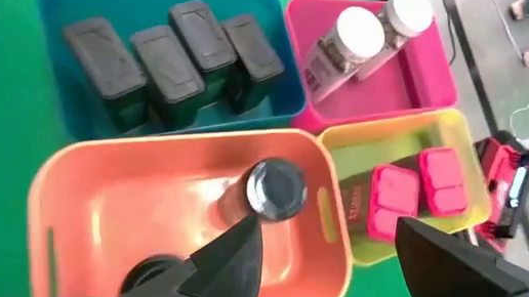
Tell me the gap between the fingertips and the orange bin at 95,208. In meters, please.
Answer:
0.246 meters
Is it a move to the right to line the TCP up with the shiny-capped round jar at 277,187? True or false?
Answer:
false
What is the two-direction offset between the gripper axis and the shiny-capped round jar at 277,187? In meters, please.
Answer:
0.028 meters to the left, 0.034 meters down
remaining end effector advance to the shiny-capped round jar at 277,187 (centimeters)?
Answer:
11.3 centimeters
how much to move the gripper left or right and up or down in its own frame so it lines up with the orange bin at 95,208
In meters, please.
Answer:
0.183 meters to the left, 0.069 meters down
